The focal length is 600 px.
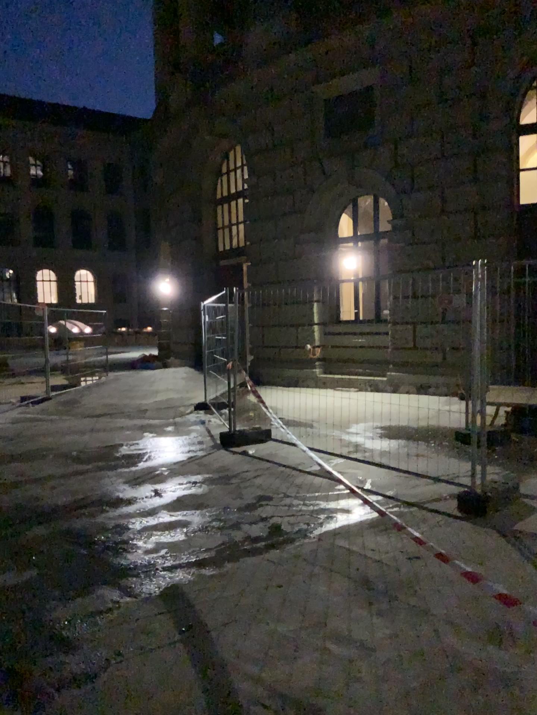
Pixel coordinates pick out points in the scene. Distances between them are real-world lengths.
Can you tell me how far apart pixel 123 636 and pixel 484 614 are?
1.76 m

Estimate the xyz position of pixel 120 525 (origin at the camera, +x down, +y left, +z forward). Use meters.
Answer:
(1.28, 1.07, 4.34)

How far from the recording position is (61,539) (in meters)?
4.08

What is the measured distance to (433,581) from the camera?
11.1 feet

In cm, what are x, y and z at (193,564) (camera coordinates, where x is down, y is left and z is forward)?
(131, 45, 364)

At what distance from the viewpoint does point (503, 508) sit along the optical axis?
452 cm

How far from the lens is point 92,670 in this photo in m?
2.53

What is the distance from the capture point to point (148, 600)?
3160 millimetres

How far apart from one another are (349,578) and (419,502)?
4.98ft

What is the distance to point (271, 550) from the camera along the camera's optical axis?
3.87 meters

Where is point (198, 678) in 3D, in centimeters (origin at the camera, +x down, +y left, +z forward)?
(136, 28, 247)

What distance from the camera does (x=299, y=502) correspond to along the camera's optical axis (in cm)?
486

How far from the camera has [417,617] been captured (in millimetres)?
2939

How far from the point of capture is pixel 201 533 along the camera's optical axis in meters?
4.18
